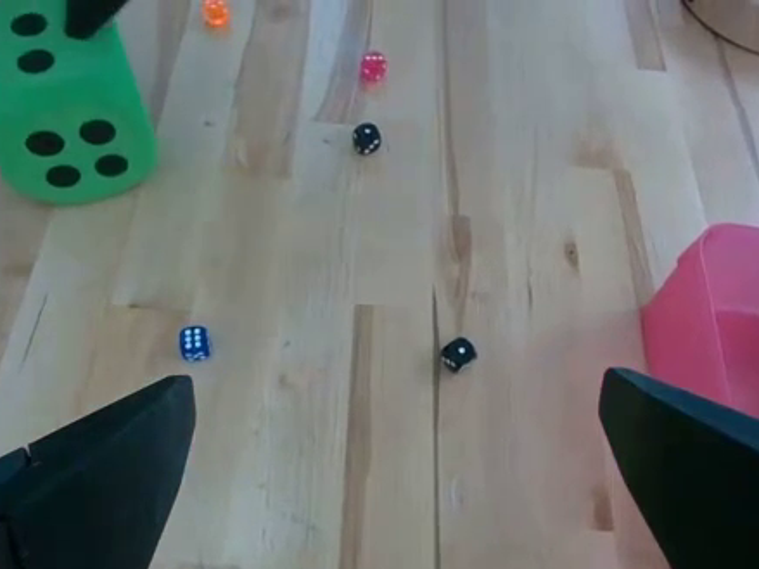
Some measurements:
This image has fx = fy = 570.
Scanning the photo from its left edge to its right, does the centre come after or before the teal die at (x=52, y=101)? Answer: After.
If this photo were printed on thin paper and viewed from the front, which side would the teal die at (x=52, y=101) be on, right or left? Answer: Left.
